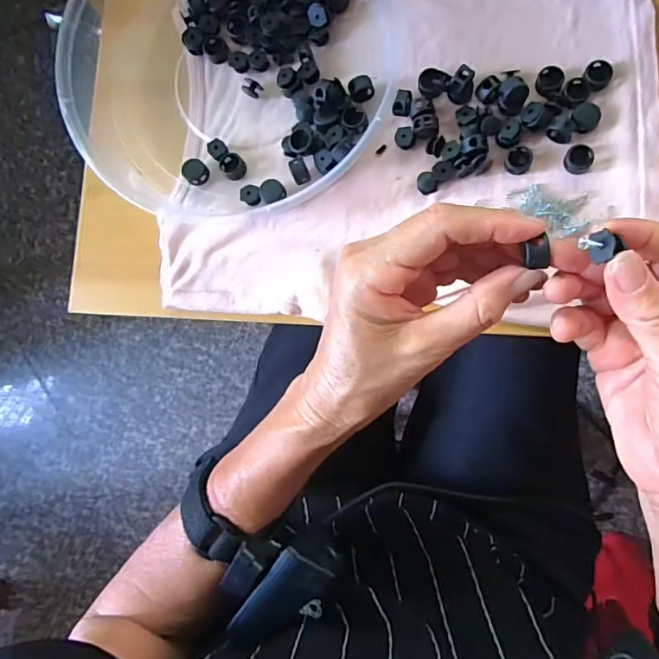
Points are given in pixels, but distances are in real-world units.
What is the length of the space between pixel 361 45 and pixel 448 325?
235 mm

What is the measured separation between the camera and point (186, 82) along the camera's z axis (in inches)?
14.13

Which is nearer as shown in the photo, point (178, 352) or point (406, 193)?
point (406, 193)

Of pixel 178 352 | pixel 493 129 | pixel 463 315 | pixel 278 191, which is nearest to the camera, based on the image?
pixel 463 315

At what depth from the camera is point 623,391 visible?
0.225 metres

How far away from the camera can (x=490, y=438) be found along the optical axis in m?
0.413

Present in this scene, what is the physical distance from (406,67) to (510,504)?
0.343 metres

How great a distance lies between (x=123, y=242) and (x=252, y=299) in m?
0.136

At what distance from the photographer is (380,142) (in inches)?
12.74

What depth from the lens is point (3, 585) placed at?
95.4cm

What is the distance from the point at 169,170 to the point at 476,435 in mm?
330

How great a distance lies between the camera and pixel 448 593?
0.318 meters

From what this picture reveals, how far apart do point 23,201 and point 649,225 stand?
111.4cm

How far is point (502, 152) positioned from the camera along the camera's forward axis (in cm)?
30.1

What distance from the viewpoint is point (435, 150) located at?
1.010 feet

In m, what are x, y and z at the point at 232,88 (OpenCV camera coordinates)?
(-0.068, -0.178, 0.352)

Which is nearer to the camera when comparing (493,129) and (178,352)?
(493,129)

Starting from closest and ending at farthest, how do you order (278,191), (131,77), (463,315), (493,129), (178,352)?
1. (463,315)
2. (493,129)
3. (278,191)
4. (131,77)
5. (178,352)

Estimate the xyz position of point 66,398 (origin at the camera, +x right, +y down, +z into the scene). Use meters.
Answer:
(-0.478, 0.122, 0.960)

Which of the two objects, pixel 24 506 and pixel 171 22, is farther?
pixel 24 506

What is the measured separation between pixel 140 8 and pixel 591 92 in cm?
33.1

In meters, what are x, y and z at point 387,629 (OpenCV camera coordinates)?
(0.037, 0.176, 0.295)

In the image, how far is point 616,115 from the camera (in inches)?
11.29
